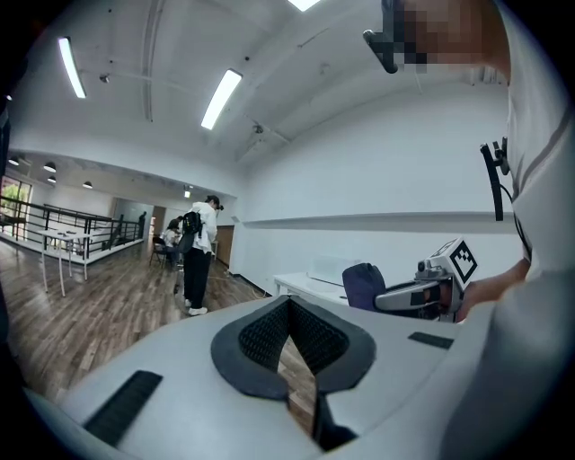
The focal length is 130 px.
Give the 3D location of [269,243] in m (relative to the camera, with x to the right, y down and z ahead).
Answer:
(-0.359, 0.300, 2.651)

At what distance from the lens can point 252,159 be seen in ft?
10.935

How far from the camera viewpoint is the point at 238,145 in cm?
303.8

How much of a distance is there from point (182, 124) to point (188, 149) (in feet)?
2.040

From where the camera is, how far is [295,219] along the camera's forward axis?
2.204 meters

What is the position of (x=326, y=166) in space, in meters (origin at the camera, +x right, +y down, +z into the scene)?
(0.532, -0.864, 1.750)

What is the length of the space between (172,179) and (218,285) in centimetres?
259.3

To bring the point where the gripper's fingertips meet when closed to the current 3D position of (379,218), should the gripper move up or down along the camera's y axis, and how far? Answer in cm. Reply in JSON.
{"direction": "up", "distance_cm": 16.2}

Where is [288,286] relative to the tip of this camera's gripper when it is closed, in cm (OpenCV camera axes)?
(-0.2, 45.9, 104.6)

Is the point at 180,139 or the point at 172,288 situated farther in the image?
the point at 180,139

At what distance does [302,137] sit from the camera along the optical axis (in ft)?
7.328

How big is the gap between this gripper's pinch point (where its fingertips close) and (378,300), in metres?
0.155

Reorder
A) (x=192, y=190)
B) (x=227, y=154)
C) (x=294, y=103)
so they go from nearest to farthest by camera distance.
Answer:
(x=294, y=103)
(x=227, y=154)
(x=192, y=190)

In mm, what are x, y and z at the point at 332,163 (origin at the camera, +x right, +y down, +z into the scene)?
(601, -875, 1677)

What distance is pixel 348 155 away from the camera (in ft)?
4.996

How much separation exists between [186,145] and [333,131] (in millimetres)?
3296

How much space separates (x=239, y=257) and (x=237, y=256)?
5.3cm

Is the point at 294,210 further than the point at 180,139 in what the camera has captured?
No

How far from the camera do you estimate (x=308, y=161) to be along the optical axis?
202.2 centimetres

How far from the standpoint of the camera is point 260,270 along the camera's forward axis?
2766 mm

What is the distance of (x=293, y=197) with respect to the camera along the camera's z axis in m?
2.137

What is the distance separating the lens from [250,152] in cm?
301.2

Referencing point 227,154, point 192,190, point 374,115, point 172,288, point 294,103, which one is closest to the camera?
point 374,115

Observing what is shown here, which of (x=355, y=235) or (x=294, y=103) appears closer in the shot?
(x=355, y=235)

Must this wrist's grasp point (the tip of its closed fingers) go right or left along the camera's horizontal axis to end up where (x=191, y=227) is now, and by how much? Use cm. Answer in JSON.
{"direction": "left", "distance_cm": 121.5}

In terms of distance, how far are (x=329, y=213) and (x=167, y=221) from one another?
7018 mm

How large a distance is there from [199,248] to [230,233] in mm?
2994
